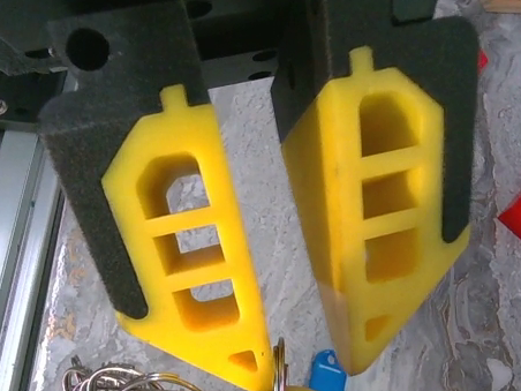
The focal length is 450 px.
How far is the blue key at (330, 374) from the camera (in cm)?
28.0
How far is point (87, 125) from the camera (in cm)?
6.7
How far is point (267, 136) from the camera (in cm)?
34.3
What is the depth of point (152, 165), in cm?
7.2
